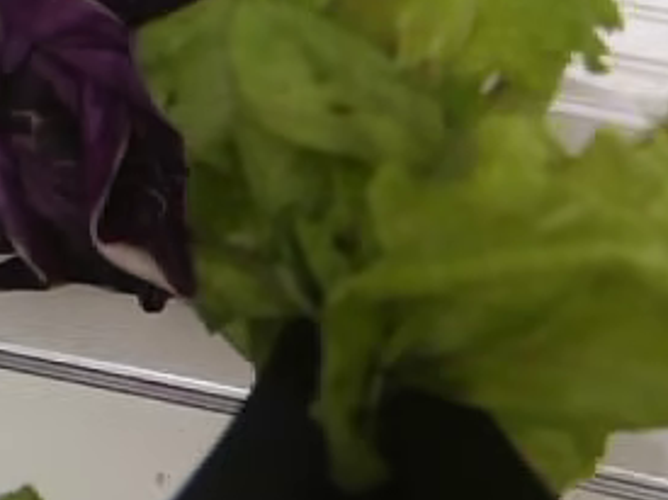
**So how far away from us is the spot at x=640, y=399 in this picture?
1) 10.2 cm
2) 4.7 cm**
1) 10.2 cm

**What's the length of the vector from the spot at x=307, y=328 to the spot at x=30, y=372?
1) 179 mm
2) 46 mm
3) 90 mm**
1) 179 mm

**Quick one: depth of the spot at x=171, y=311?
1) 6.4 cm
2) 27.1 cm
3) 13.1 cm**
2) 27.1 cm

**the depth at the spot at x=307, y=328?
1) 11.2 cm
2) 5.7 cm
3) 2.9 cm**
1) 11.2 cm

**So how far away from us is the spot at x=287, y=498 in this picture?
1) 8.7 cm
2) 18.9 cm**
1) 8.7 cm

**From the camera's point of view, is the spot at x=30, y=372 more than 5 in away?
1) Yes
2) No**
1) Yes

